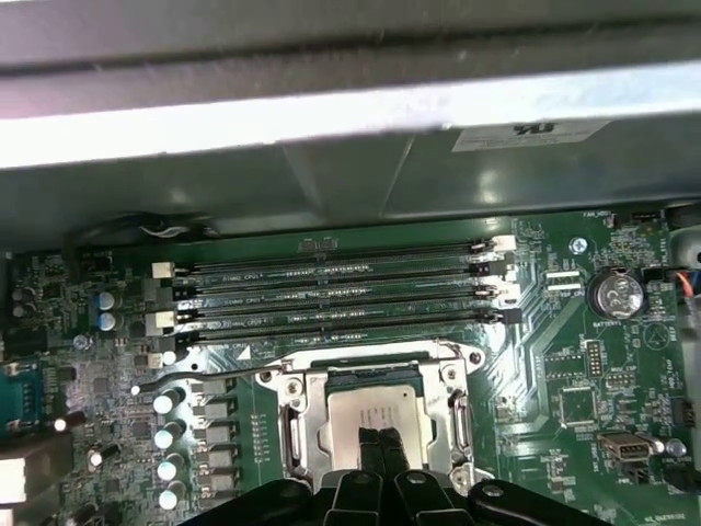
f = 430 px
Question: Compare the depth of the spot at [272, 495] and the spot at [573, 448]; which is closer to the camera?
[A] the spot at [272, 495]
[B] the spot at [573, 448]
Answer: A

Question: Please estimate how far the spot at [642, 494] lies from the spot at [573, 448].
[A] 1.0 centimetres
[B] 1.9 centimetres
[C] 3.7 centimetres
Answer: C

Question: Distance of the spot at [26, 429] from the lens?
[A] 11.4 centimetres
[B] 18.9 centimetres
Answer: B

Question: Is the spot at [264, 423] out past 9 centimetres from the camera?
[A] Yes
[B] No
Answer: A

Question: Let me check the distance from the spot at [326, 401] to the spot at [26, 429].
[A] 13.3 centimetres
[B] 8.6 centimetres
Answer: A

Question: Could you tell me how far apart the spot at [169, 227] and the spot at [264, 423] really are?
[A] 1.3 centimetres
[B] 4.9 centimetres
[C] 2.5 centimetres
[D] 9.5 centimetres
Answer: D

